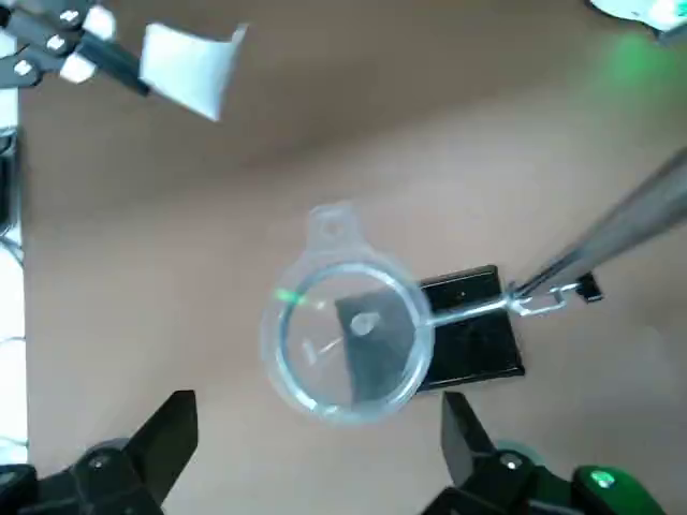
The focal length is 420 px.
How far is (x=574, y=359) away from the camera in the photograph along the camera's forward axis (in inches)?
18.89

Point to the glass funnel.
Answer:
(349, 339)

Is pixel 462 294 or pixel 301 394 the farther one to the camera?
pixel 462 294

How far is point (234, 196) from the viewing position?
615 millimetres

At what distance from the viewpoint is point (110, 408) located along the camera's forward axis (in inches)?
23.41

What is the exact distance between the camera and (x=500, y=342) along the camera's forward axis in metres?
0.49

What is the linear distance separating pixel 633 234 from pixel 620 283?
0.49m

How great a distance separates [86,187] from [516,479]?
0.77 m

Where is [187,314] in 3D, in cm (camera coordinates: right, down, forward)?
(-22.7, 7.4, 59.6)

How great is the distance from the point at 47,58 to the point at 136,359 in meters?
0.42

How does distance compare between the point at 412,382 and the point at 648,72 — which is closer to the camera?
the point at 412,382

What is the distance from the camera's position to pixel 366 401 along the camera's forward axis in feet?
0.69

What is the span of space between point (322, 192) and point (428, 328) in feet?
1.33

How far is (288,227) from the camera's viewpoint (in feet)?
1.93

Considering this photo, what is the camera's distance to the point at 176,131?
2.165ft

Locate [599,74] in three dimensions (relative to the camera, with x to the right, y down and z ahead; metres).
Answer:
(0.330, -0.246, 0.536)

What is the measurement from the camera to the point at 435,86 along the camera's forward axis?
58.1 cm

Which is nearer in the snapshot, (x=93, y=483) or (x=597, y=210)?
(x=93, y=483)
